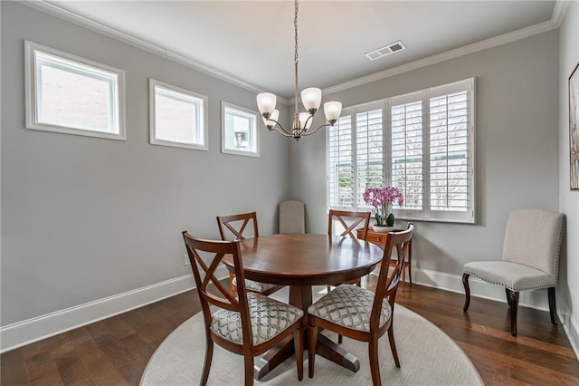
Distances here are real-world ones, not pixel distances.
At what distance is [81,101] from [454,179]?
4.01 meters

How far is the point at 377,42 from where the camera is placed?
2951 mm

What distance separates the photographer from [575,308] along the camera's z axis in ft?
6.82

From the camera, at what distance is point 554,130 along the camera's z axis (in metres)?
2.64

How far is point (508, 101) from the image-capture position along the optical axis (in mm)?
2865

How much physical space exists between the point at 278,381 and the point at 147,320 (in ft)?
5.13

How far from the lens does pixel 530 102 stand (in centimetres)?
275

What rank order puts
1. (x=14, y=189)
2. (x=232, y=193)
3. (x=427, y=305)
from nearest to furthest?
(x=14, y=189) → (x=427, y=305) → (x=232, y=193)

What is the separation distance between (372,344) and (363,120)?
3.12m

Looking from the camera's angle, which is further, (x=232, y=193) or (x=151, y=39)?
(x=232, y=193)

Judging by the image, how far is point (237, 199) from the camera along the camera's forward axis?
13.2 feet

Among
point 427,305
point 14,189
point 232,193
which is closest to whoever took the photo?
point 14,189

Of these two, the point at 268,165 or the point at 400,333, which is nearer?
the point at 400,333

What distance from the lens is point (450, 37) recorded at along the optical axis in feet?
9.46

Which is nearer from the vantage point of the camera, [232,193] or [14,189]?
[14,189]

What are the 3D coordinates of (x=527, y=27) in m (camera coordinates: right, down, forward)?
(2.36, -1.64, 2.70)

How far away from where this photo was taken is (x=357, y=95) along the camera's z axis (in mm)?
4020

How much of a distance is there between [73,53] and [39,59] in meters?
0.26

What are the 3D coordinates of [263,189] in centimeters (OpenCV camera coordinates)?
(-42, -5, 443)

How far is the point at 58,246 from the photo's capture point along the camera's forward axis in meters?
2.42

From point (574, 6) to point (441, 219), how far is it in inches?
84.5

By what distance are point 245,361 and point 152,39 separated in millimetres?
3156

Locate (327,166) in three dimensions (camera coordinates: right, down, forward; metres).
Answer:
(0.61, -0.43, 4.35)
